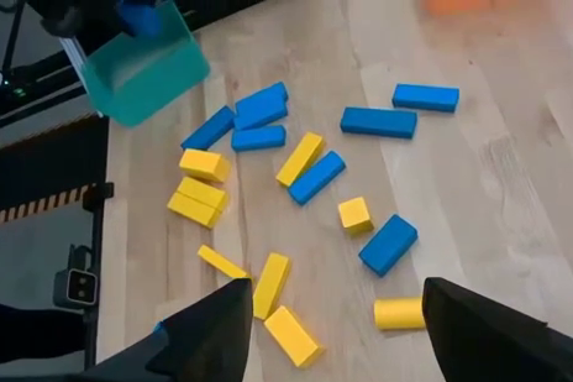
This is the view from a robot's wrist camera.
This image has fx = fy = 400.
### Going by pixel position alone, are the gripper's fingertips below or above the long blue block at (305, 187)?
Below

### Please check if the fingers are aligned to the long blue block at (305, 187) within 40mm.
No

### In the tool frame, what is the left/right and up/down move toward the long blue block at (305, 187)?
Left 8mm, then down 74mm

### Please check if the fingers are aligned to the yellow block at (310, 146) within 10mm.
No

